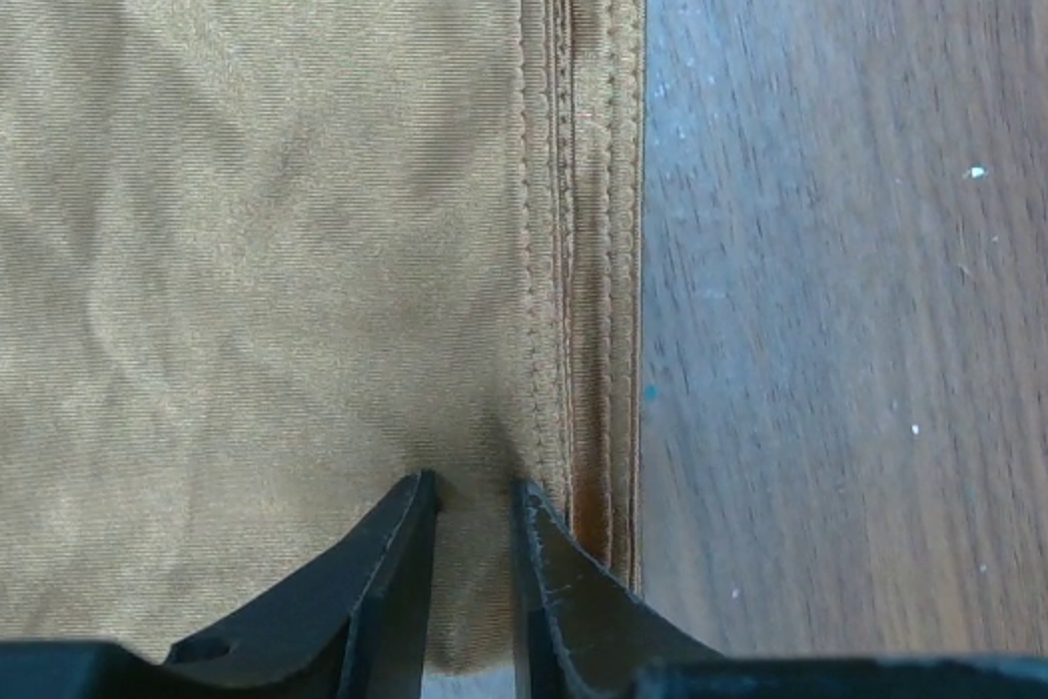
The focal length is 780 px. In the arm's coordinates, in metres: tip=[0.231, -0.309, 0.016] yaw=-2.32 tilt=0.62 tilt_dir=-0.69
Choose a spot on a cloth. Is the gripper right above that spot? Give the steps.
Cloth: at (250, 172)
Going straight down, the gripper lands at: (472, 488)
Error right in the picture ≈ -0.040 m
Error up in the picture ≈ 0.060 m
Picture right, in the arm's axes = (cos(yaw), sin(yaw)) = (cos(-2.32), sin(-2.32)) = (-0.681, -0.732)
Picture up, in the arm's axes = (-sin(yaw), cos(yaw)) = (0.732, -0.681)
Move = error right × picture right + error up × picture up = -0.040 × (-0.681, -0.732) + 0.060 × (0.732, -0.681) = (0.071, -0.012) m
Target = tip + move = (0.231, -0.309) + (0.071, -0.012) = (0.302, -0.321) m
Length of the move = √(0.071² + (-0.012)²) = 0.072 m
Lined up (within 0.02 m)? 0.072 ≥ 0.02, so no
